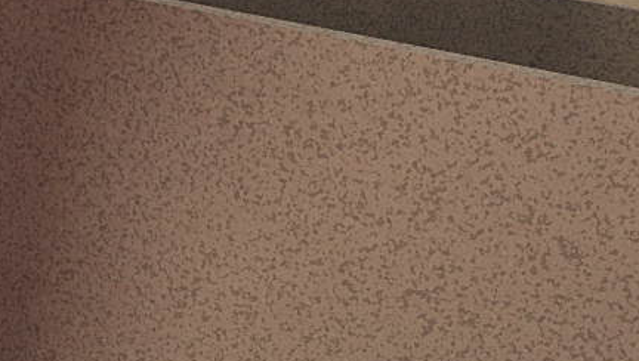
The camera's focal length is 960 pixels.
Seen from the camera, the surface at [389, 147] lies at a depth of 248mm.
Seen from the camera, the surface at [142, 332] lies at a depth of 298mm.
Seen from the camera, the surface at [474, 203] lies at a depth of 241mm.
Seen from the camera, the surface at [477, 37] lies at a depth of 425mm.
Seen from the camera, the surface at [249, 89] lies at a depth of 261mm.
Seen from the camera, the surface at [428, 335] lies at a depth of 256mm.
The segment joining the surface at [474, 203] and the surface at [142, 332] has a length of 117mm.
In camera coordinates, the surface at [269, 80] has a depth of 258mm.
